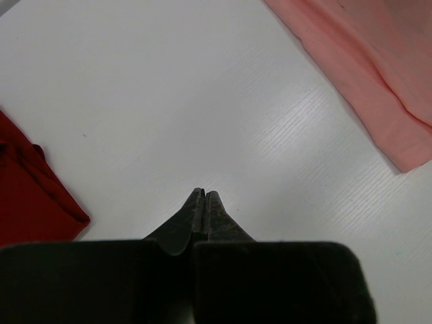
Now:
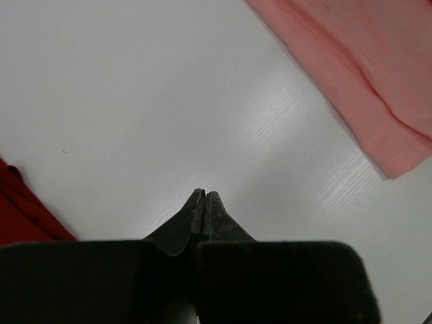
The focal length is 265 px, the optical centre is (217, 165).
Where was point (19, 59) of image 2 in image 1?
[50, 49]
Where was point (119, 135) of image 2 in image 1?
[136, 121]
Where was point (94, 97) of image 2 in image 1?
[115, 85]
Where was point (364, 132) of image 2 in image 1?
[376, 126]
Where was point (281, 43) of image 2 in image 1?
[295, 39]
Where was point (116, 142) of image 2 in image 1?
[133, 127]
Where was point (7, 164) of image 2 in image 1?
[32, 142]
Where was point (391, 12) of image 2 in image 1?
[406, 11]
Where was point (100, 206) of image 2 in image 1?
[114, 187]
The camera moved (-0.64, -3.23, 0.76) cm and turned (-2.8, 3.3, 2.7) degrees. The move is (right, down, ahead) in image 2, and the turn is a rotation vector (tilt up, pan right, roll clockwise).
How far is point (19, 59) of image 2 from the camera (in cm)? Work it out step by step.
Match in image 1: (50, 49)
Lens distortion: small
Corrected for the turn = (50, 49) rotated by (2.8, -3.3, -2.7) degrees = (18, 37)
Parallax in y = 37 − 59 = -22 px
Pixels from centre = 37 − 165 = -128 px
Depth = (focal length × move down − pixels from centre × move ahead) / parallax = (265 × (-3.23) − (-128) × 0.76) / (-22) = (-855.95 − (-97.28)) / (-22) = -758.67 / (-22) = 34.5 cm
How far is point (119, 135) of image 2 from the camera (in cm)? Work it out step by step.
Match in image 1: (136, 121)
Lens distortion: small
Corrected for the turn = (136, 121) rotated by (2.8, -3.3, -2.7) degrees = (116, 111)
Parallax in y = 111 − 135 = -24 px
Pixels from centre = 111 − 165 = -54 px
Depth = (focal length × move down − pixels from centre × move ahead) / parallax = (265 × (-3.23) − (-54) × 0.76) / (-24) = (-855.95 − (-41.04)) / (-24) = -814.91 / (-24) = 34.0 cm
